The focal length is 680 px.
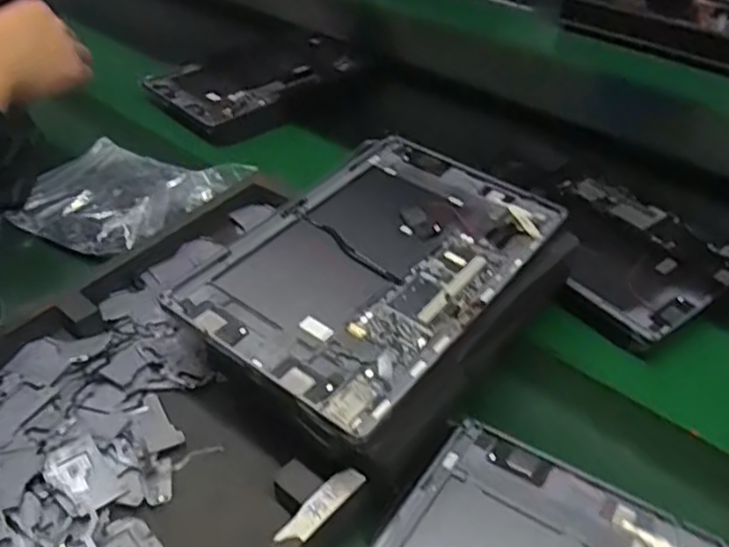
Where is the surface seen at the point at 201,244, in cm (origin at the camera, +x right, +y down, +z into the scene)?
(-14.0, -2.5, 59.1)

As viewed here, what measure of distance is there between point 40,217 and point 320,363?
38.8 centimetres

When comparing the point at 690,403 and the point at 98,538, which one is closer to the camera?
the point at 98,538

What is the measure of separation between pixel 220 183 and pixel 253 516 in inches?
13.35

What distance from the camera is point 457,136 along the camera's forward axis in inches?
40.34

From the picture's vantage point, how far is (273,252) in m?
0.485

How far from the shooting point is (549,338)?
0.523 meters

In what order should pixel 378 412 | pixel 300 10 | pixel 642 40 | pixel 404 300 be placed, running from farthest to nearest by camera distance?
1. pixel 300 10
2. pixel 642 40
3. pixel 404 300
4. pixel 378 412

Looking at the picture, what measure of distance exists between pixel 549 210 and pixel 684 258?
0.490 feet

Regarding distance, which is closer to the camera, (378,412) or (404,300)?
(378,412)

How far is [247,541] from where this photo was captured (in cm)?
38.4

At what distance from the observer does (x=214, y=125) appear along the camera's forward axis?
2.532 feet

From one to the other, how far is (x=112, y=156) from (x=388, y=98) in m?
0.389

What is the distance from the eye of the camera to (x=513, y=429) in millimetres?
456

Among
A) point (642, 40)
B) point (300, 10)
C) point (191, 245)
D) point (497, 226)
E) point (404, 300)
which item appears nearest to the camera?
point (404, 300)

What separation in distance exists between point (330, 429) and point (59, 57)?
348 mm

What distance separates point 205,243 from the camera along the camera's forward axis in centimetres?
59.2

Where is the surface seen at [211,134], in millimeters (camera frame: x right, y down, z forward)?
(-170, -154, 762)

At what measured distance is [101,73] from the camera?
33.75 inches

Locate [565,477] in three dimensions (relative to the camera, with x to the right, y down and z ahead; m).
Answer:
(0.122, 0.124, 0.415)

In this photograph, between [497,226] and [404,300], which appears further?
[497,226]

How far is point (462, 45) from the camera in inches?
53.74

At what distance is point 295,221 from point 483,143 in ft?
2.031
